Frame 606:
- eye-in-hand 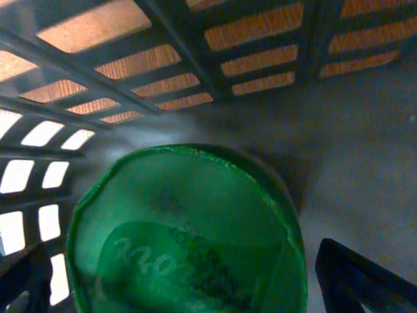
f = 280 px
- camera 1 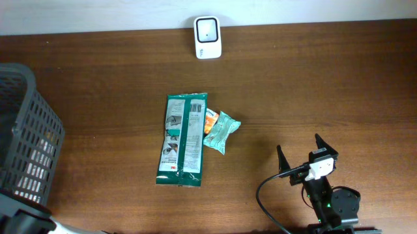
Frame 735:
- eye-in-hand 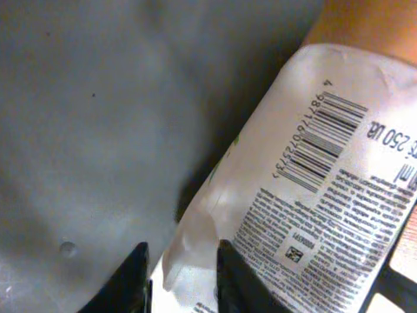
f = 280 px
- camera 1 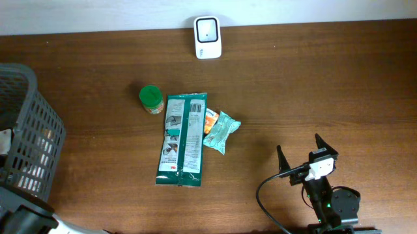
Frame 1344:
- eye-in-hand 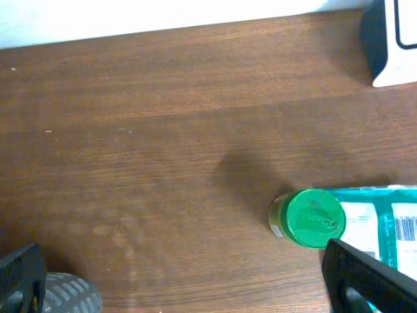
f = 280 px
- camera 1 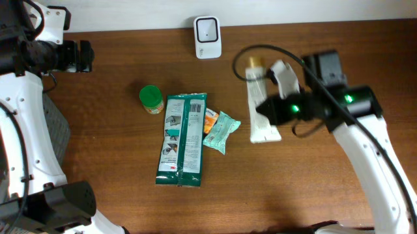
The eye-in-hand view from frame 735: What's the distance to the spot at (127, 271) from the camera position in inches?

The camera is 2.8 inches from the spot at (127, 271).

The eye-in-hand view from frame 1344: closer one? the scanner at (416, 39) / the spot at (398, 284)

The closer one is the spot at (398, 284).

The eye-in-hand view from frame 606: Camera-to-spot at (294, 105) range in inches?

Looks like 5.6 inches.

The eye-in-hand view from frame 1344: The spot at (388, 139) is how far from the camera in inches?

I'd say 17.2 inches.

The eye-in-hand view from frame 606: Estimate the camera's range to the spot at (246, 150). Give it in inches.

It's roughly 5.9 inches from the lens.

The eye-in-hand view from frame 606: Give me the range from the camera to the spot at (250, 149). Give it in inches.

About 5.9 inches from the camera.

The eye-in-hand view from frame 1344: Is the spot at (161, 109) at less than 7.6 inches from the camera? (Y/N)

N

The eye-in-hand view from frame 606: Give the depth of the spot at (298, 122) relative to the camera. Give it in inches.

It's about 5.6 inches away.

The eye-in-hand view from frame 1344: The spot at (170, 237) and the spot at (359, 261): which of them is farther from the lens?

The spot at (170, 237), by depth.

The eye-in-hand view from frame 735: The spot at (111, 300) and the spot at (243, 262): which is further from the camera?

That's the spot at (243, 262).

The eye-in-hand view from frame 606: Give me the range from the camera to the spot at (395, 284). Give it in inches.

Roughly 2.8 inches.

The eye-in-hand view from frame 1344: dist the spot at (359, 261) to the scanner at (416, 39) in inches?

Straight line: 17.0 inches.

